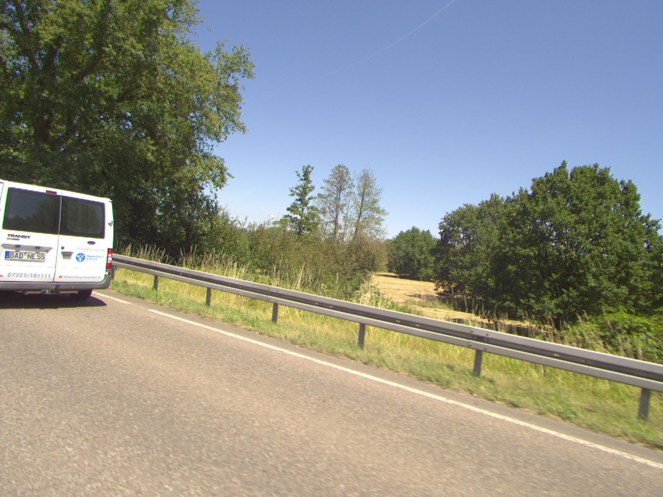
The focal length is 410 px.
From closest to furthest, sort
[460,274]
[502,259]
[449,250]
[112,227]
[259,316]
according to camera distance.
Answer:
1. [112,227]
2. [259,316]
3. [502,259]
4. [460,274]
5. [449,250]

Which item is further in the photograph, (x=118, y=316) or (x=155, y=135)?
(x=155, y=135)

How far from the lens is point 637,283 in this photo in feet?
84.0

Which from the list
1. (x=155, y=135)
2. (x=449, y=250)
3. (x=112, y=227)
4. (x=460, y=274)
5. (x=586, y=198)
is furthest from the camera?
(x=449, y=250)

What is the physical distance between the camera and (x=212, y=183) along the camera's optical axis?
73.2ft

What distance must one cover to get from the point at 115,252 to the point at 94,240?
1.31 ft

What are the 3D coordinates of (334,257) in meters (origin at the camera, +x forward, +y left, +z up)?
(31.67, -0.25, -0.68)

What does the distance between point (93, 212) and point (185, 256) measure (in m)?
19.5

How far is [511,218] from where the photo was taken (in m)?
31.6

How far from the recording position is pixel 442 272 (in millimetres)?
58134

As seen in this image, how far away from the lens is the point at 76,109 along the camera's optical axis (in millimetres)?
17812

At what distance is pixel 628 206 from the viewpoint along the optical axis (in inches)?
1122

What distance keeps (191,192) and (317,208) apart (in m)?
31.7

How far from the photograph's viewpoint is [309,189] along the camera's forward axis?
51.2 m

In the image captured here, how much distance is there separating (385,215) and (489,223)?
1471 centimetres

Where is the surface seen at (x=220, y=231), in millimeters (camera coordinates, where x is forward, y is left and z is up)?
(26583, 7020, 1018)

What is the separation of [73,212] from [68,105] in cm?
1145

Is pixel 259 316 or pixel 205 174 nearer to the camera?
pixel 259 316

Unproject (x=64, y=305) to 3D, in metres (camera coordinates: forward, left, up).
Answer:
(7.70, 4.80, -1.00)

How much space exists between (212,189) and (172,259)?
5.41 metres

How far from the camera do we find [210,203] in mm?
23291

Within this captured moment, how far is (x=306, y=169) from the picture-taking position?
170 ft

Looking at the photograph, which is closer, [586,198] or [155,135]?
[155,135]
